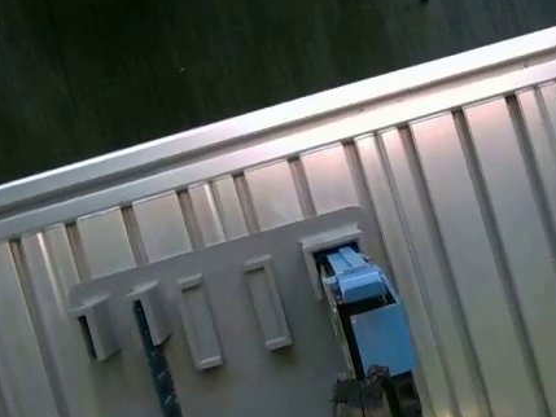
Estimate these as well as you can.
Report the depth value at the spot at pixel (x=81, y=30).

1205 millimetres

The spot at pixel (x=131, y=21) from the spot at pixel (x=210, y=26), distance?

182 millimetres

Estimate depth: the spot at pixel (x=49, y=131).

1215 millimetres

